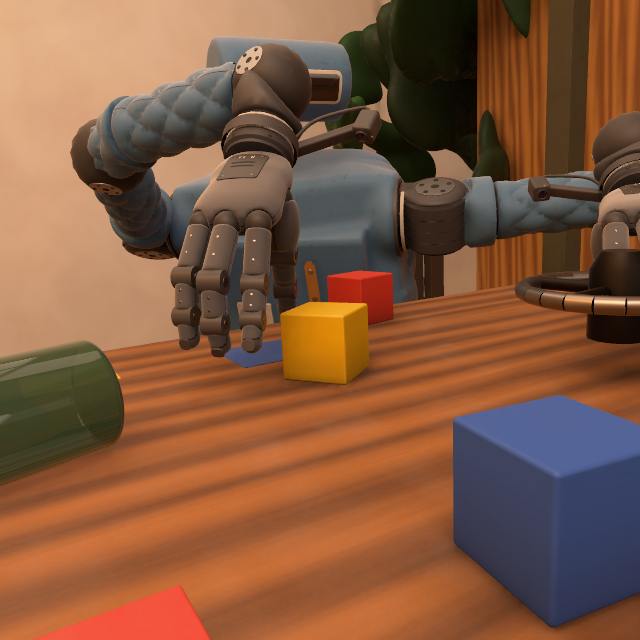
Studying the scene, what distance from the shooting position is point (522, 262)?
188.2 centimetres

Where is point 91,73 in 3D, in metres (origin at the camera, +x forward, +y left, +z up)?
(2.883, 1.138, 1.228)

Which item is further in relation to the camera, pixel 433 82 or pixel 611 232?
pixel 433 82

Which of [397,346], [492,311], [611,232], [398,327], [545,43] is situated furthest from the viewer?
[545,43]

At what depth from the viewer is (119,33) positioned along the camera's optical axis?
114.96 inches

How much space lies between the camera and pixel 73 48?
282.6cm

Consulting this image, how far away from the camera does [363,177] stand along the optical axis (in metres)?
0.892

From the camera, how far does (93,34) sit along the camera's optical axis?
2862 mm

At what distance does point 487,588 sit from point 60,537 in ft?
0.584

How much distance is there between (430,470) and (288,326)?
0.186 metres

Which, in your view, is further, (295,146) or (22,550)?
(295,146)

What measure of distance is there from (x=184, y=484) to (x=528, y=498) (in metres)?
0.175

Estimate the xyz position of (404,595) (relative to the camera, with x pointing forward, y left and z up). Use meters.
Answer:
(0.203, -0.030, -0.097)

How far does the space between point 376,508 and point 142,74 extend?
10.510 ft

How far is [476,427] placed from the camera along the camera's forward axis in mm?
210

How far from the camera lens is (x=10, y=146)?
2.754 m

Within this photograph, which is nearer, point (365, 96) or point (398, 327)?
point (398, 327)

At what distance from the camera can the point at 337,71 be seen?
850 millimetres

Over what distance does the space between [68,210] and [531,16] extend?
7.457 ft

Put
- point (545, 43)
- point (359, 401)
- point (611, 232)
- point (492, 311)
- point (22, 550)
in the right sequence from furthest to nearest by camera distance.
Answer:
point (545, 43) → point (492, 311) → point (611, 232) → point (359, 401) → point (22, 550)

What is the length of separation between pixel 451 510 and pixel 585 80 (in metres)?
1.232

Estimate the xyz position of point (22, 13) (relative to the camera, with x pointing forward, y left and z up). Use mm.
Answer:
(2699, 1388, 1430)

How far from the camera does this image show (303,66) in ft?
1.677
